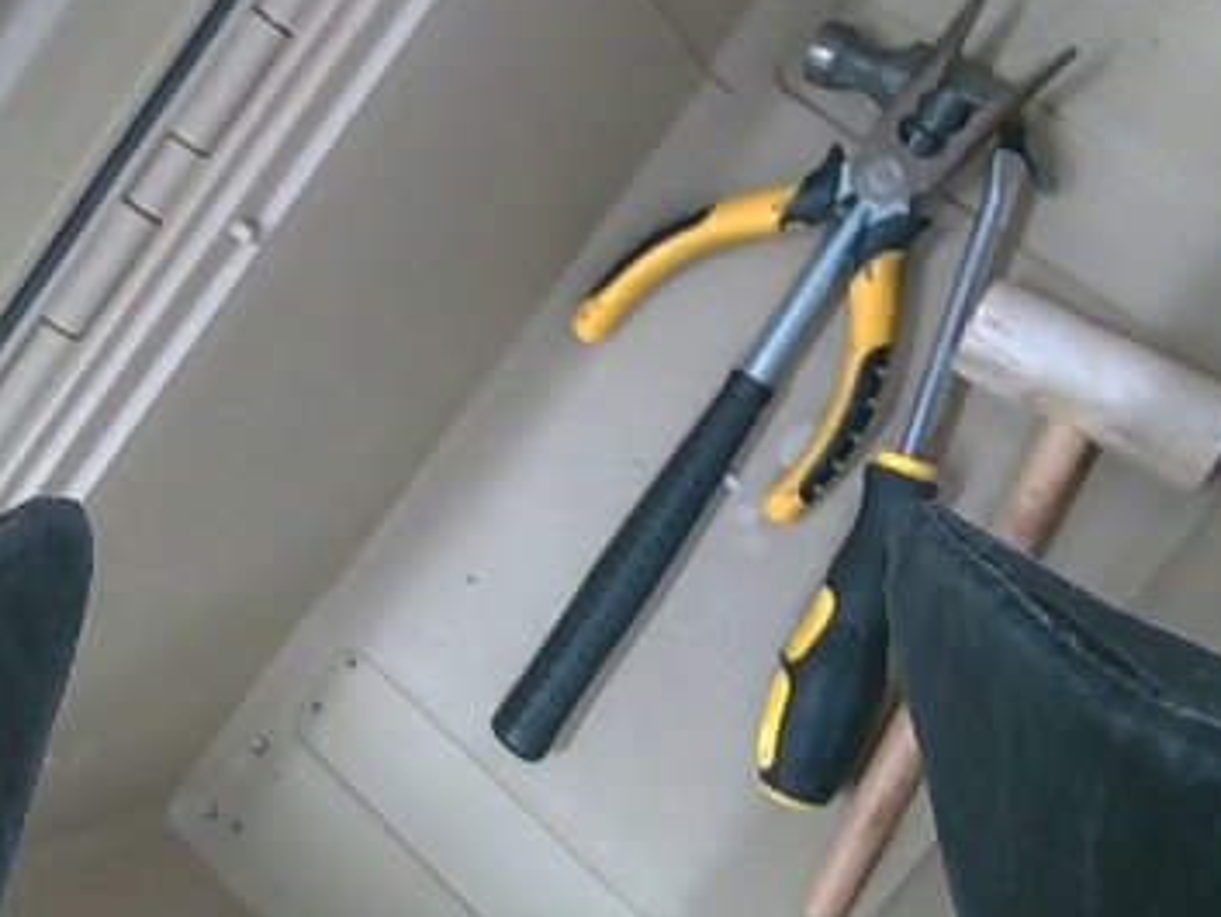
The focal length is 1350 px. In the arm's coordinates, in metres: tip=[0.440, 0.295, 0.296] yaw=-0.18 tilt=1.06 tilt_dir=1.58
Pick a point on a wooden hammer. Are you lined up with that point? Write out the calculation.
Wooden hammer: pixel (1115, 396)
Where the gripper would land, going straight down: (805, 566)
Gap right in the picture ≈ 0.086 m
Gap up in the picture ≈ 0.044 m
Picture right, in the arm's axes = (cos(yaw), sin(yaw)) = (cos(-0.18), sin(-0.18)) = (0.984, -0.179)
Picture up, in the arm's axes = (-sin(yaw), cos(yaw)) = (0.179, 0.984)
Move = gap right × picture right + gap up × picture up = 0.086 × (0.984, -0.179) + 0.044 × (0.179, 0.984) = (0.092, 0.028) m
New position = tip + move = (0.440, 0.295) + (0.092, 0.028) = (0.532, 0.323) m
Length of the move = √(0.092² + 0.028²) = 0.096 m
Lined up (within 0.02 m)? 0.096 ≥ 0.02, so no
